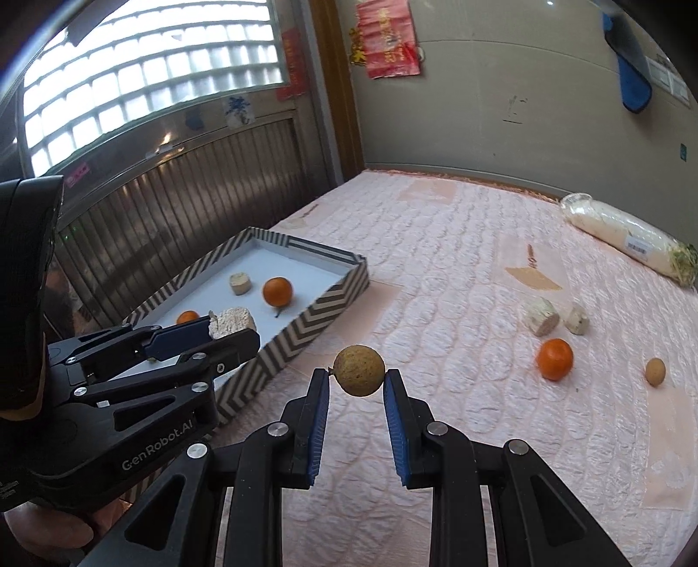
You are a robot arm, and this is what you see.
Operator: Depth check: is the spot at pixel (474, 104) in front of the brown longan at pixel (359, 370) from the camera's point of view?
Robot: Nope.
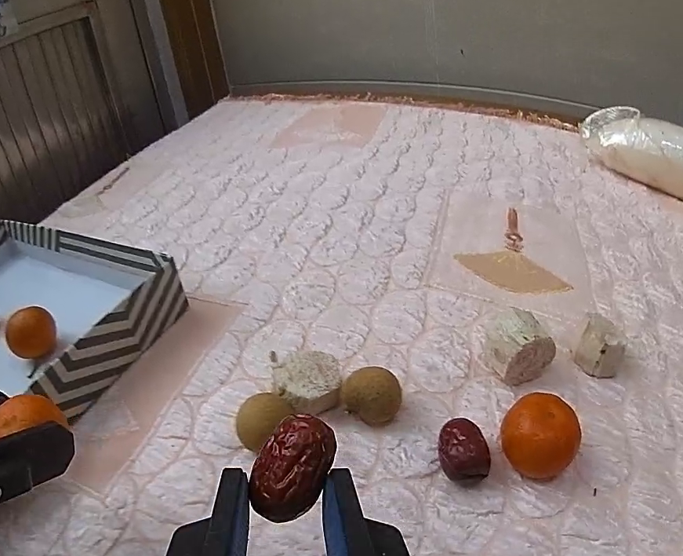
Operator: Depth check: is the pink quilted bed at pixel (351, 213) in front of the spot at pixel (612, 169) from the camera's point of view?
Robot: Yep.
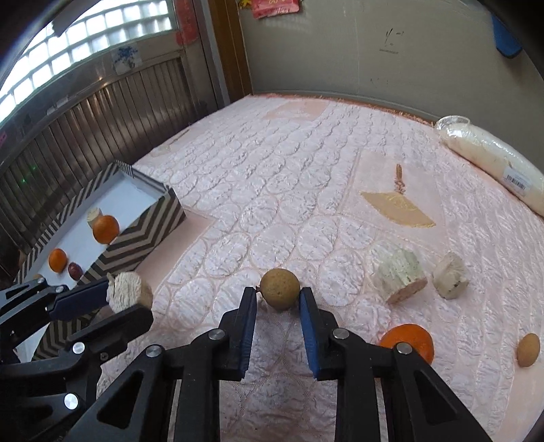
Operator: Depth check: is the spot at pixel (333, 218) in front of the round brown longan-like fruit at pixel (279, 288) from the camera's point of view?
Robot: Nope.
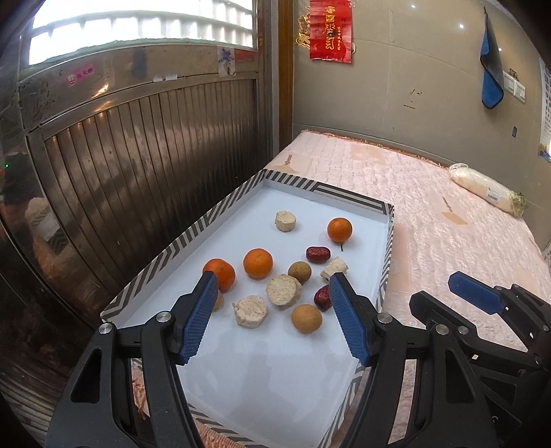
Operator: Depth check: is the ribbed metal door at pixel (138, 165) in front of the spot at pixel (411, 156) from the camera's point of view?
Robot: Yep.
